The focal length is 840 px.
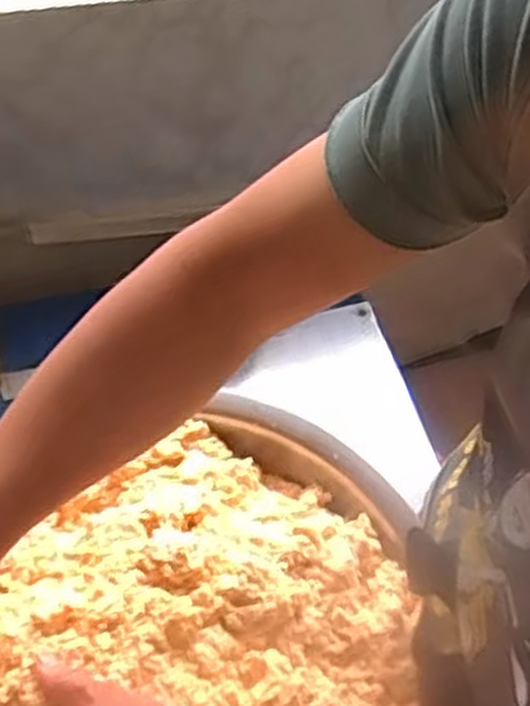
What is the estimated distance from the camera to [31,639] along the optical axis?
1.940 feet

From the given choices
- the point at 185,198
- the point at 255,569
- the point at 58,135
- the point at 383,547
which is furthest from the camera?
the point at 185,198

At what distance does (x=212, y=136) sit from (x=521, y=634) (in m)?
0.886

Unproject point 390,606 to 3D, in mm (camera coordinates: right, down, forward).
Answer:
(94, 188, 642)

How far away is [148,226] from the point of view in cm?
121.9

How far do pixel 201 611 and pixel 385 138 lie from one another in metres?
0.380

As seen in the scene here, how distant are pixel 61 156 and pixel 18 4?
0.705 ft

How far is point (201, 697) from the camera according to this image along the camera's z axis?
1.895 feet

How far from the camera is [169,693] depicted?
1.872 feet

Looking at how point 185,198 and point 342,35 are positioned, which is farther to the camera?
point 185,198

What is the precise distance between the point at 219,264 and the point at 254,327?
4.4 cm

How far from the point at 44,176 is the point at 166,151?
0.546 feet

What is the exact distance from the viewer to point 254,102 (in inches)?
43.66

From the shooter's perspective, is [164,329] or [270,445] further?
[270,445]

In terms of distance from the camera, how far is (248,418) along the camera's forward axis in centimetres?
75.6

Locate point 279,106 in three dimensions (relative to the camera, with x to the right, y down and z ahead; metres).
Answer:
(0.020, -0.338, 1.124)

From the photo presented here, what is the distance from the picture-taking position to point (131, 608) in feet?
1.984

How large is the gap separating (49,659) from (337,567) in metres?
0.219

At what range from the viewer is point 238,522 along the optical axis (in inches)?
26.44

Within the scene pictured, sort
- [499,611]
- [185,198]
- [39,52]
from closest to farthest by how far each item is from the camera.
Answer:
[499,611] < [39,52] < [185,198]

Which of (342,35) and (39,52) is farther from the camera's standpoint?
(342,35)

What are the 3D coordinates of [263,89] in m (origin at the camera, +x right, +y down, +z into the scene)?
(-0.003, -0.352, 1.095)

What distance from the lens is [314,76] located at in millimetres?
1099
